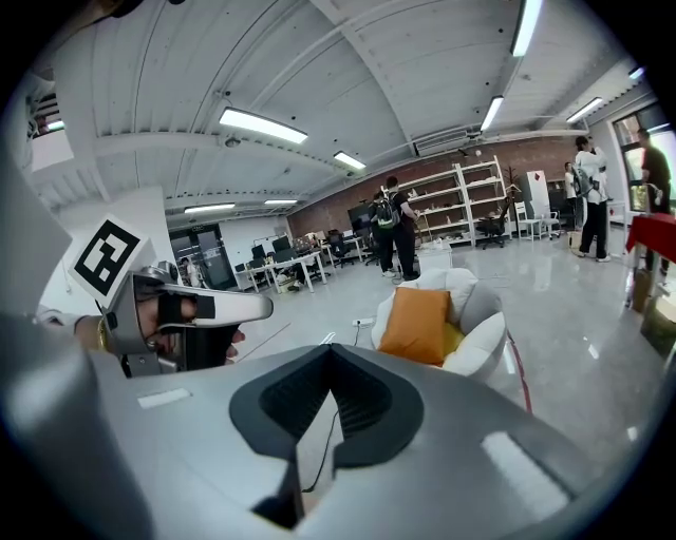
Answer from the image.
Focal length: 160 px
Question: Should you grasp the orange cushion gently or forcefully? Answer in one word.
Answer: Gently

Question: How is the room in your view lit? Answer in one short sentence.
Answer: It is brightly lit by long ceiling lights.

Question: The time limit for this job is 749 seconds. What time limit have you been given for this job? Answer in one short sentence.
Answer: The time limit is 749 seconds.

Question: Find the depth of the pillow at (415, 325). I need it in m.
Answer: 0.86 meters

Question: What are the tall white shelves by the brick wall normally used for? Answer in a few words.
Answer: Storing and displaying items

